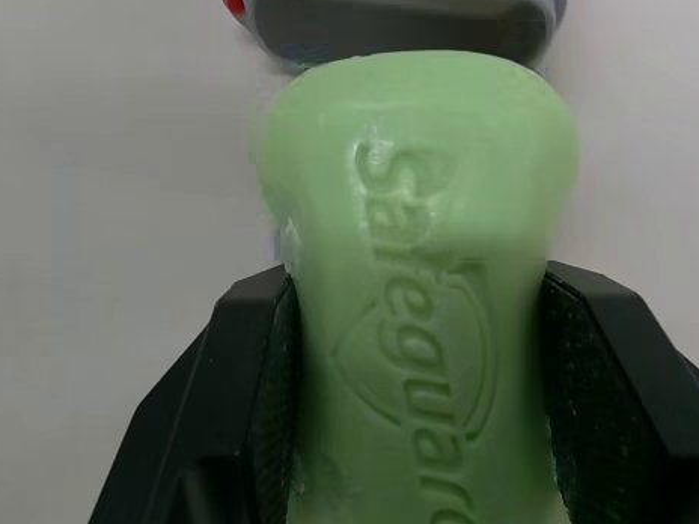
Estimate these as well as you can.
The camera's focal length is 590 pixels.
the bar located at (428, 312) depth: 75 mm
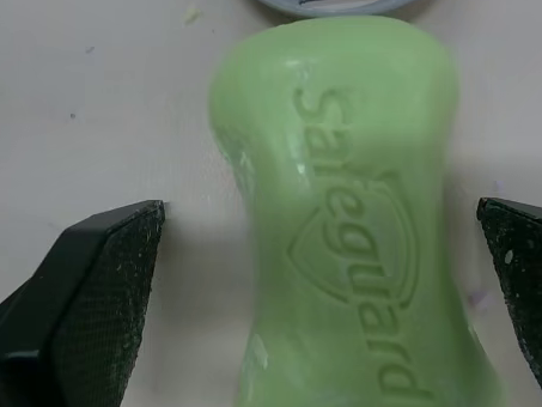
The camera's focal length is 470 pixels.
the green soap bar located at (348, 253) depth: 81 mm
